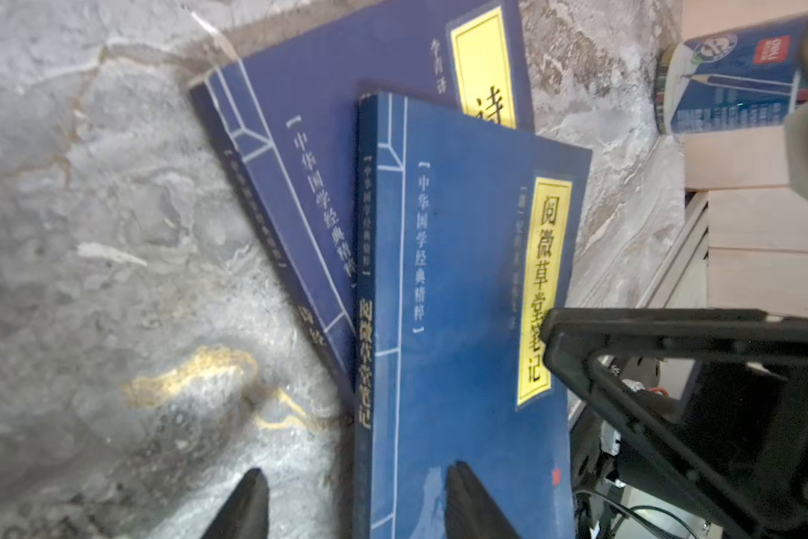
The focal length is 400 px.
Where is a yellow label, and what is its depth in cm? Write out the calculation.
Location: (554, 192)
Edges: (530, 399), (552, 179)
Span in pixels = √((552 − 530)² + (399 − 179)²) = 221 px
True span ≈ 8.8 cm
Depth = focal length × true span ÷ span in pixels = 400 × 8.8 ÷ 221 = 15.9 cm
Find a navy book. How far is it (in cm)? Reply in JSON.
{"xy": [470, 190], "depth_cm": 13.4}
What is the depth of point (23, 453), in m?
0.080
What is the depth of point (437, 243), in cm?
12.7
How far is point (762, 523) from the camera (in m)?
0.110
